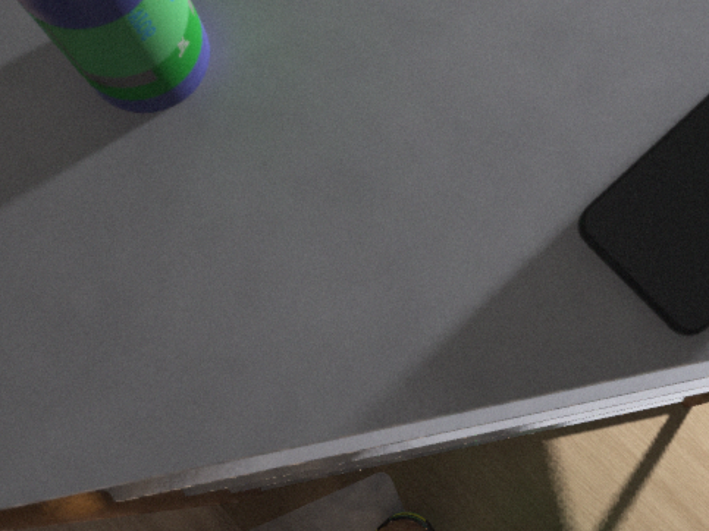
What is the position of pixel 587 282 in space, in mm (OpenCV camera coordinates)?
(101, 7, 399)

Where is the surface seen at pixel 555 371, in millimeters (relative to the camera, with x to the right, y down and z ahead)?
(85, 45, 392)

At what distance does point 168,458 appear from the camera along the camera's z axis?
0.397 meters

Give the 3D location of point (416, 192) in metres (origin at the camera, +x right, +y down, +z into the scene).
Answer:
(0.027, -0.032, 0.414)

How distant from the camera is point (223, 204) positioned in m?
0.420

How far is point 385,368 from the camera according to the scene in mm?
398

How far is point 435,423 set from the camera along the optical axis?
55.2cm

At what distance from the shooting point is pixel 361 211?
0.414 metres

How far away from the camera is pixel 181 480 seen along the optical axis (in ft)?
1.825

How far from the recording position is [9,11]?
44.8cm

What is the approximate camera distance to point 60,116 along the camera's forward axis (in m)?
0.434

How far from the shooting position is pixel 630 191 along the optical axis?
1.306 ft
